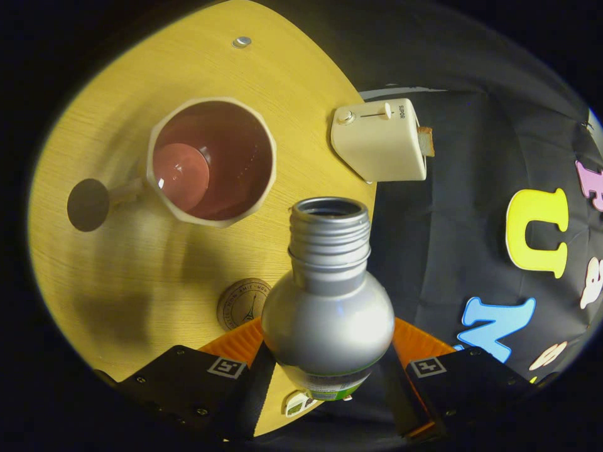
Using depth, how far is the point at (309,341) from the point at (306,174)?
About 32.2 centimeters apart.

Of the point at (330,331) and the point at (249,343), which has the smaller depth?
The point at (330,331), it seems.

What's the straight distance from the point at (375,238) over to the point at (249,343)?
That's roughly 58.7 centimeters.

Let me know the depth of the point at (292,354).
Looks like 7.7 centimeters.

How far back from the lens is the point at (309,341)?
Depth: 7.3 centimeters.

